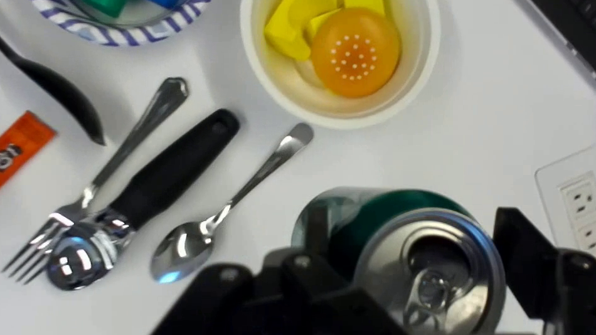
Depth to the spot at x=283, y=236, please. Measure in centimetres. 40.4cm
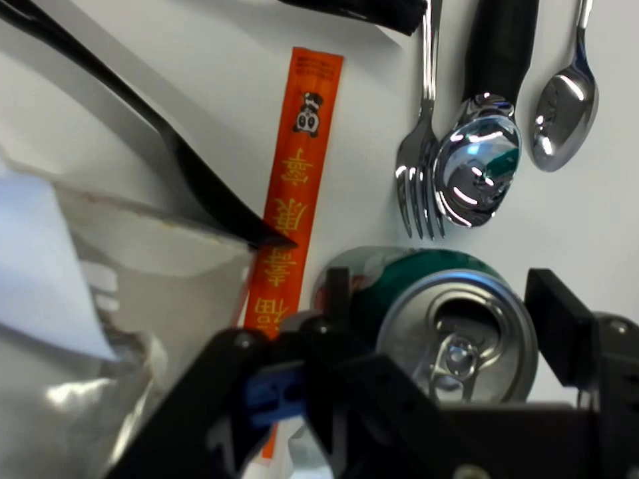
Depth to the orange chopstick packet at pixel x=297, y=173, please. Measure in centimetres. 27.6cm
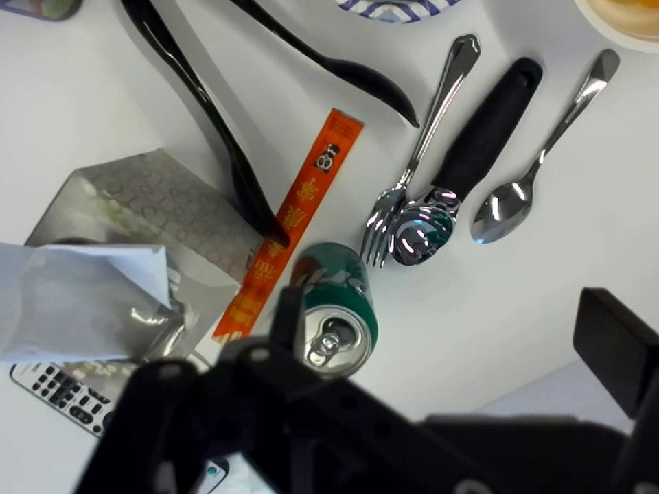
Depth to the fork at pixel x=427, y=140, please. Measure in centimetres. 40.5cm
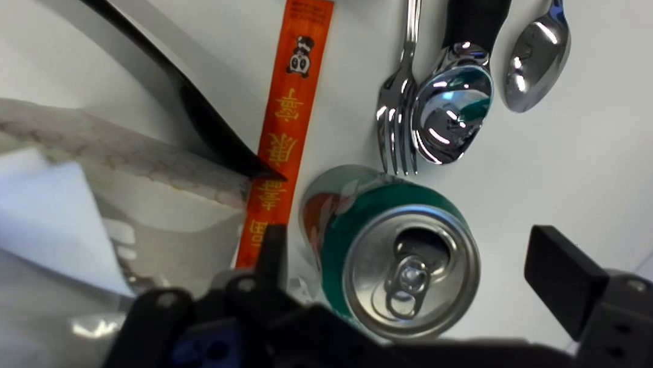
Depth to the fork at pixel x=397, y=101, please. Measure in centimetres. 28.1cm
